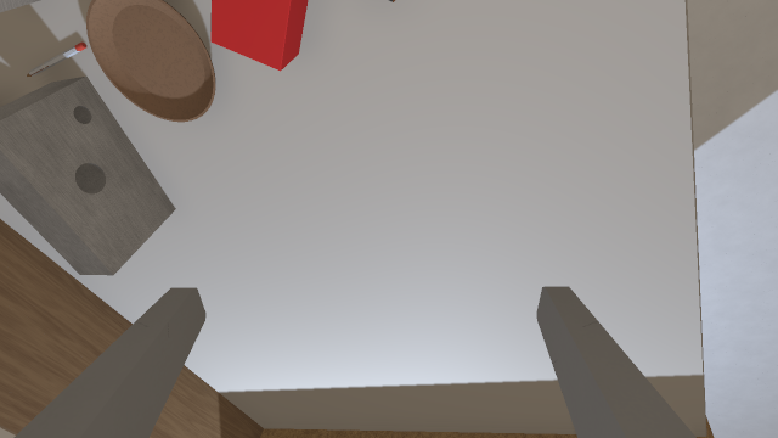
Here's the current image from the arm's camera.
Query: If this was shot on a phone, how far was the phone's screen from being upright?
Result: 47°
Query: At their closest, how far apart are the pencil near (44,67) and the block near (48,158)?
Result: 1.4 cm
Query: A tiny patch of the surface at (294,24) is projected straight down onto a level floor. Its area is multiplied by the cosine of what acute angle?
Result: 90°
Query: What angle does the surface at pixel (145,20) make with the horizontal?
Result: 0°
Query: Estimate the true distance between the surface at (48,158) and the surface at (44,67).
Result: 13.3 cm
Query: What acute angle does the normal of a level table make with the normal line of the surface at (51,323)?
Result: 90°
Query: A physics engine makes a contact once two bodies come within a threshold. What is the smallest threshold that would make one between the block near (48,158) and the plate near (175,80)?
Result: 4.9 cm
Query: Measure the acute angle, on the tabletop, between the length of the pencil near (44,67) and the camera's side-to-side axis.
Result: 23°
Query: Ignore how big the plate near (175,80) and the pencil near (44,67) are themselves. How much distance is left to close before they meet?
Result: 2.4 cm
